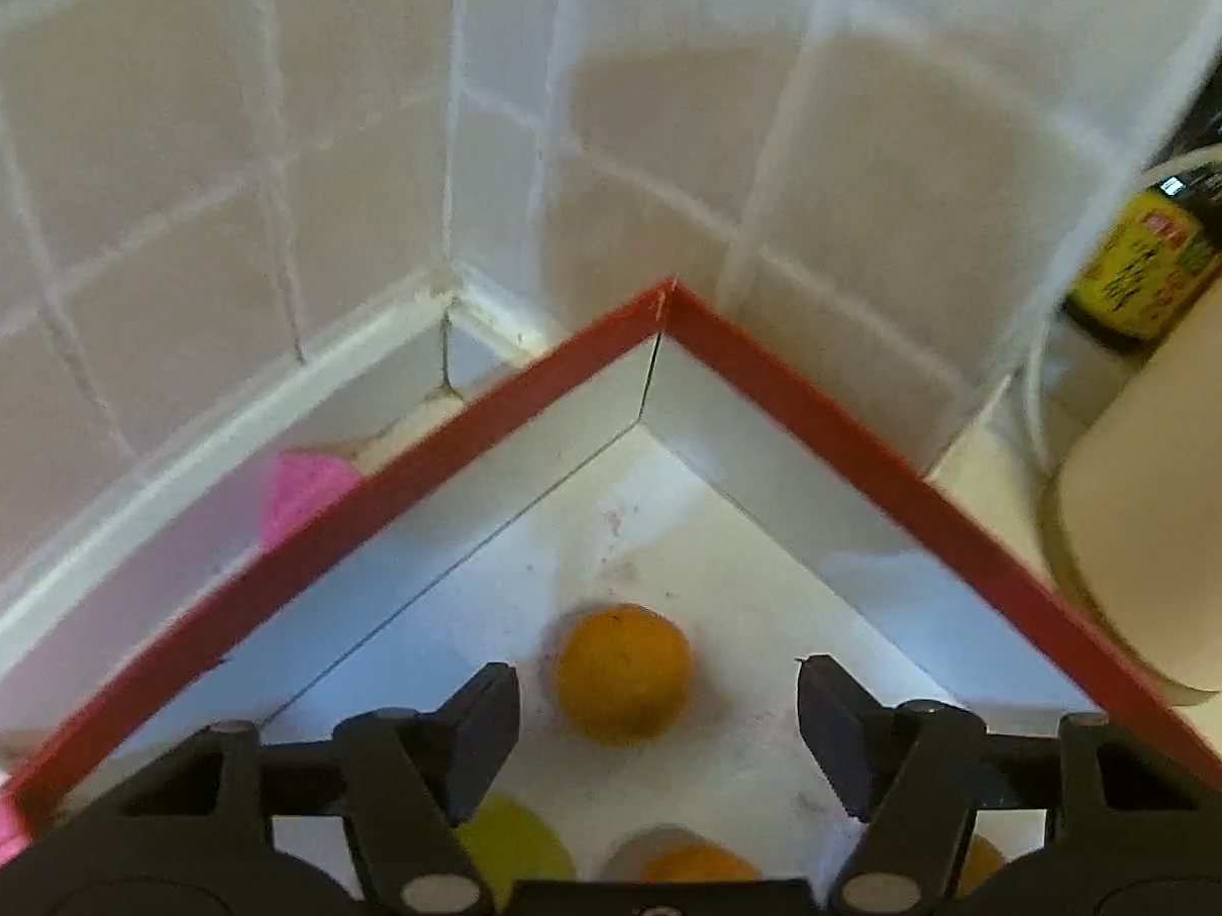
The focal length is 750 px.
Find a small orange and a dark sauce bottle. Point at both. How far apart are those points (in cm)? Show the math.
Small orange: at (623, 673), depth: about 18.5 cm
Dark sauce bottle: at (1192, 191), depth: about 29.0 cm
Offset in the image plane: about 34.6 cm
Depth offset = 29.0 - 18.5 = 10.5 cm
Total distance = sqrt(offset in the image plane^2 + depth offset^2) = sqrt(34.6^2 + 10.5^2) = 36.2 cm
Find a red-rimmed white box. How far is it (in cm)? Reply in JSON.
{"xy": [870, 459], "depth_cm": 19.2}
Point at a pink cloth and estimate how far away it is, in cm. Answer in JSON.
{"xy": [303, 484], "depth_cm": 24.4}
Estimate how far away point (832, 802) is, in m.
0.198
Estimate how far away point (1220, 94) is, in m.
0.264
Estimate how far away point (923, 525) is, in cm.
19.2
